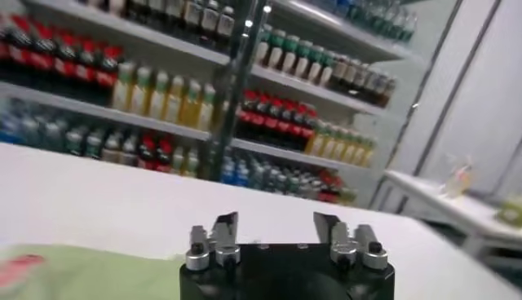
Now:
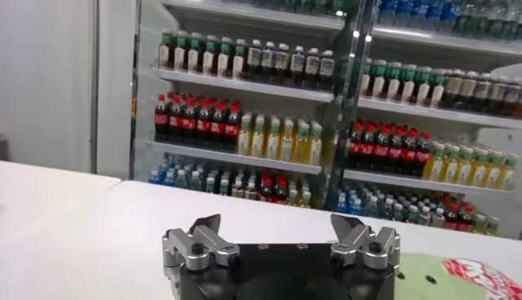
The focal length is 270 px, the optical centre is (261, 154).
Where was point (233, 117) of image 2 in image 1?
[109, 64]
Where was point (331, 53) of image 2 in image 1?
[231, 11]
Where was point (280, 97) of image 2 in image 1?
[173, 51]
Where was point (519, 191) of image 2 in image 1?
[374, 169]
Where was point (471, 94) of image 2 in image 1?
[352, 80]
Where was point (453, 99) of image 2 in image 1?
[338, 82]
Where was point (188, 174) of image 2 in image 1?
[41, 127]
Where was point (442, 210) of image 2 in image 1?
[318, 183]
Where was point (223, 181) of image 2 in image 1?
[93, 139]
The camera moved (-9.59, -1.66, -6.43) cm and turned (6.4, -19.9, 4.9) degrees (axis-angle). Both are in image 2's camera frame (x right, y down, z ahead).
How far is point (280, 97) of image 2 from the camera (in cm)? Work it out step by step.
Same point in image 1: (173, 51)
Lens distortion: small
Corrected for the turn = (173, 51) rotated by (-6.4, 19.9, -4.9) degrees = (264, 92)
Shift in x = 264 − 280 = -16 px
Pixels from centre = 264 − 261 = 3 px
Depth = (focal length × move right − pixels from centre × move ahead) ÷ shift = (270 × (-9.59) − 3 × (-6.43)) ÷ (-16) = (-2589.3 − (-19.29)) ÷ (-16) = -2570.01 ÷ (-16) = 160.6 cm
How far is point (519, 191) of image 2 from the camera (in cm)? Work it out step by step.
Same point in image 1: (374, 169)
Lens distortion: small
Corrected for the turn = (374, 169) rotated by (-6.4, 19.9, -4.9) degrees = (515, 191)
Shift in x = 515 − 519 = -4 px, too small to triangulate
Estimated depth ≈ 135.6 cm
